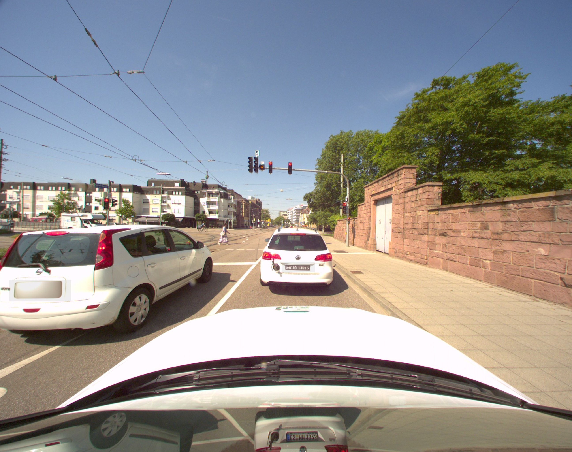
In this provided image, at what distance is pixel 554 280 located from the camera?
148 inches

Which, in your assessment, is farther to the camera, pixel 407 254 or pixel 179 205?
pixel 179 205

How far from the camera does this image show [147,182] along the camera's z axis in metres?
69.0

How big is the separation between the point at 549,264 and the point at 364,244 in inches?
376

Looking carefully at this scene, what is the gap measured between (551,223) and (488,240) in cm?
128

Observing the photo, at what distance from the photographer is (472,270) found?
5481 millimetres

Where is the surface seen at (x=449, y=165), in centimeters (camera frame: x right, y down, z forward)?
(1023, -372, 1371)

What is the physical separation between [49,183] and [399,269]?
93931 mm

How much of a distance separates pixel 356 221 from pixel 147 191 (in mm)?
71659

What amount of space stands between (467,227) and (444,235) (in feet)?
3.03

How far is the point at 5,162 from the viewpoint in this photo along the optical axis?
25357 mm

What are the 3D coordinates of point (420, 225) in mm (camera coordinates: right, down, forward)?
(4666, 39, 7658)

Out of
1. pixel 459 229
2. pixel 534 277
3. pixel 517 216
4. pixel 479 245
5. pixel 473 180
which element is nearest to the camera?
pixel 534 277

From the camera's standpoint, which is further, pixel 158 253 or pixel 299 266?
pixel 299 266

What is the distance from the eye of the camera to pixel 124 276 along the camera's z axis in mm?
2953

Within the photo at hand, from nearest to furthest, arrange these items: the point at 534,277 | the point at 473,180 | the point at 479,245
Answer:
the point at 534,277 → the point at 479,245 → the point at 473,180

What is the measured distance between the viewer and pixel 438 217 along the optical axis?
6802 mm

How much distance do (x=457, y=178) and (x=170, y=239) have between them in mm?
15198

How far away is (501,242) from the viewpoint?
15.6ft

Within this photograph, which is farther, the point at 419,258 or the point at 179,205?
the point at 179,205

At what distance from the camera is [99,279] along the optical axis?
2755 mm

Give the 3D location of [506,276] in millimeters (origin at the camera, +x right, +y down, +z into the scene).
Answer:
(4694, 1103, 4641)

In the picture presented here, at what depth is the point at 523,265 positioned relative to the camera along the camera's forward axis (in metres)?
4.28
